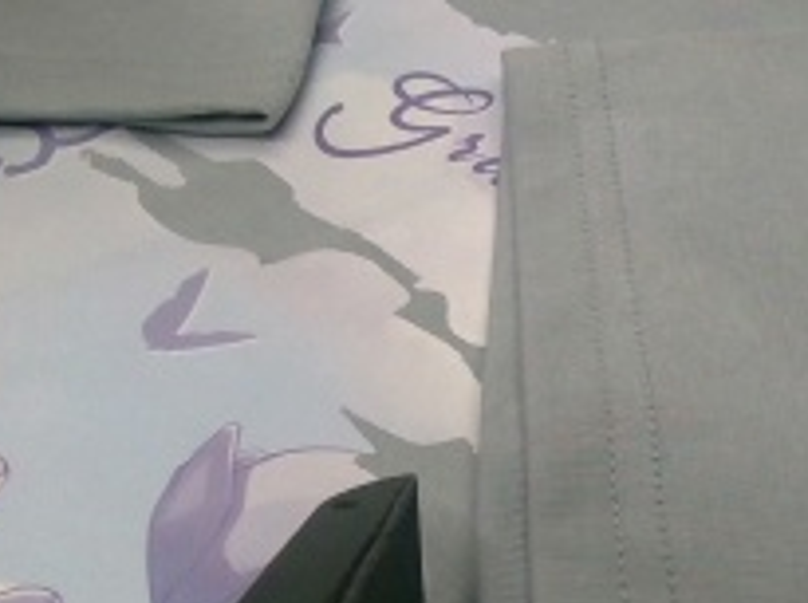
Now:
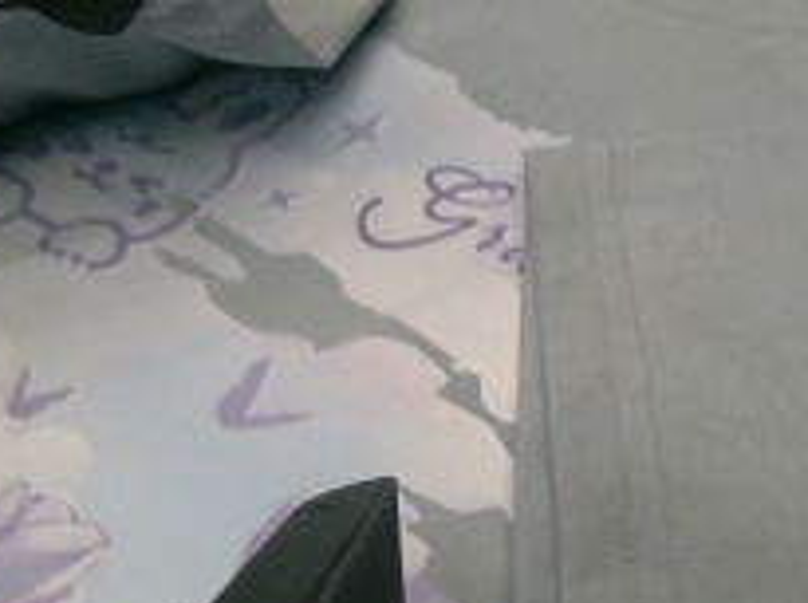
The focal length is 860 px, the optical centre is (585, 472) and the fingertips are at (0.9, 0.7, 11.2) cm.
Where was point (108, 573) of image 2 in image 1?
[4, 507]
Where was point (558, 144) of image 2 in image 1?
[541, 46]
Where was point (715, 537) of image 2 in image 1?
[710, 475]
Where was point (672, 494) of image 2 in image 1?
[660, 426]
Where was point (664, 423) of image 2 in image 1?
[654, 347]
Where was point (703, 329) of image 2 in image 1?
[701, 244]
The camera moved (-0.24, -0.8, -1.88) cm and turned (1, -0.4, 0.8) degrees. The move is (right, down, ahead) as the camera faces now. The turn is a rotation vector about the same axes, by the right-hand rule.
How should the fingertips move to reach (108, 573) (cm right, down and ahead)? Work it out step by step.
In image 1: (4, 507)
Lens distortion: small
Without the rotation = (4, 507) rotated by (-1, 0.4, -0.8) degrees = (13, 530)
Disparity in x = 13 − 108 = -95 px
Pixels from centre = 13 − 585 = -572 px
Depth = (focal length × move right − pixels from centre × move ahead) / disparity = (860 × (-0.24) − (-572) × (-1.88)) / (-95) = (-206.4 − 1075.36) / (-95) = -1281.76 / (-95) = 13.5 cm
Right of the camera = (x − centre x) × depth / focal length = (108 − 585) × 13.5 / 860 = -7.5 cm
Down from the camera = (y − centre y) × depth / focal length = (573 − 472) × 13.5 / 860 = 1.6 cm
From the fingertips = (right, down, depth) − fingertips = (-7.5, 1.6, 13.5) − (0.9, 0.7, 11.2) = (-8.4, 0.9, 2.3) cm
Between the fingers? no
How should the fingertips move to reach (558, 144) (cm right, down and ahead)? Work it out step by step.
In image 1: (541, 46)
Lens distortion: small
Without the rotation = (541, 46) rotated by (-1, 0.4, -0.8) degrees = (542, 65)
Disparity in y = 65 − 144 = -79 px
Pixels from centre = 65 − 472 = -407 px
Depth = (focal length × move down − pixels from centre × move ahead) / disparity = (860 × (-0.8) − (-407) × (-1.88)) / (-79) = (-688 − 765.16) / (-79) = -1453.16 / (-79) = 18.4 cm
Right of the camera = (x − centre x) × depth / focal length = (558 − 585) × 18.4 / 860 = -0.6 cm
Down from the camera = (y − centre y) × depth / focal length = (144 − 472) × 18.4 / 860 = -7.0 cm
From the fingertips = (right, down, depth) − fingertips = (-0.6, -7.0, 18.4) − (0.9, 0.7, 11.2) = (-1.5, -7.7, 7.2) cm
Between the fingers? no
